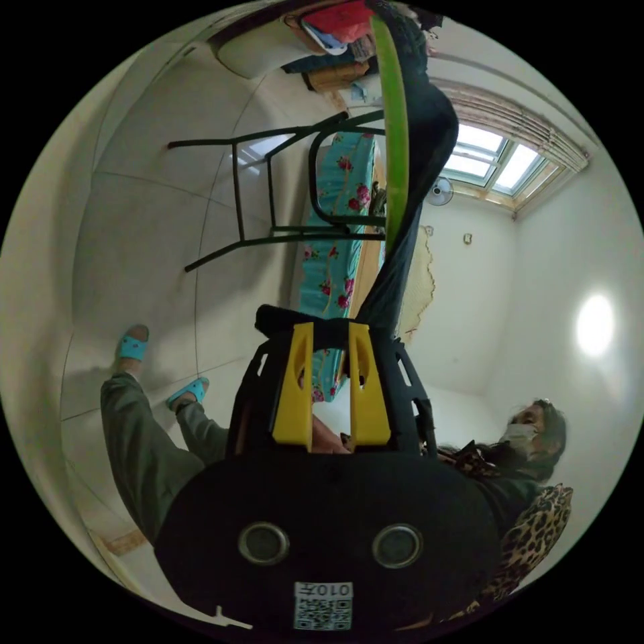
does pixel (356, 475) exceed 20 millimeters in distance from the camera Yes.
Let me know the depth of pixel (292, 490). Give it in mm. 41 millimeters.
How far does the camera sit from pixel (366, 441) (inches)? 2.4 inches.
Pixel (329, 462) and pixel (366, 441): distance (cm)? 1.9 centimeters.
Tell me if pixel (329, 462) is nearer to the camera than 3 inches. Yes.
